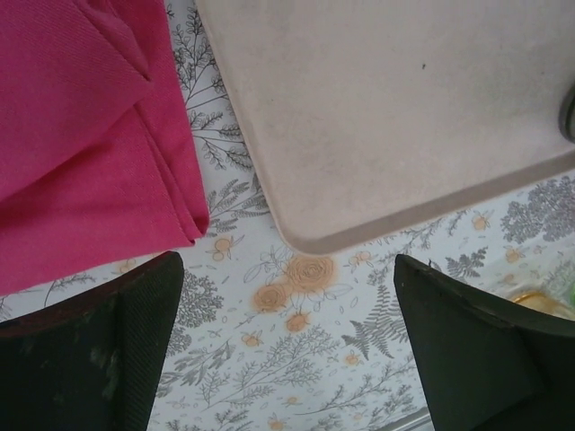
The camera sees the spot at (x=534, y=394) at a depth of 6.3 cm.
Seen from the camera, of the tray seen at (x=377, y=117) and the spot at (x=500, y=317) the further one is the tray seen at (x=377, y=117).
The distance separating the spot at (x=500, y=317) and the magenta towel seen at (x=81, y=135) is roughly 19.9 cm.
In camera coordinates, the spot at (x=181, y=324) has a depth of 30.2 cm.
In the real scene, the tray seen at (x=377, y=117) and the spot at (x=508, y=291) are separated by 23.7 cm, point to point.
